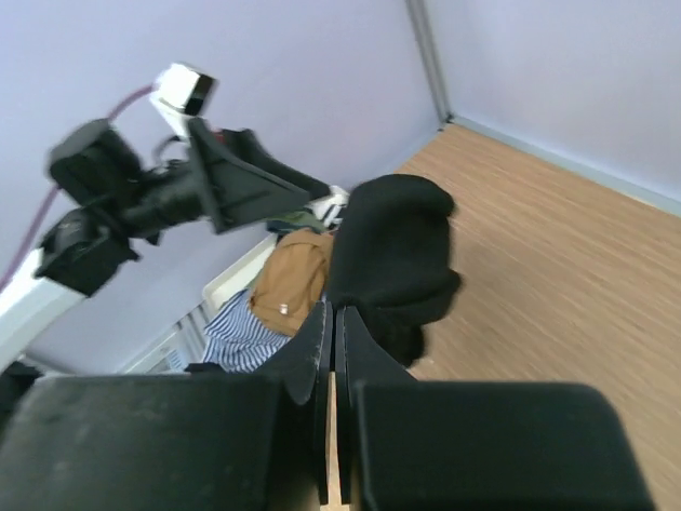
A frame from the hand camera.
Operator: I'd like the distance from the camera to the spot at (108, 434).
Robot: 1.2 in.
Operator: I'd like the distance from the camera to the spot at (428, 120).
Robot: 41.0 in.
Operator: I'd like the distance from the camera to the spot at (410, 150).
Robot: 40.5 in.
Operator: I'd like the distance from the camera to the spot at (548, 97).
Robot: 29.0 in.
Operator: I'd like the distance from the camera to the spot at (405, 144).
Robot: 41.0 in.
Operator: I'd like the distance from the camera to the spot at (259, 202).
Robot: 14.5 in.
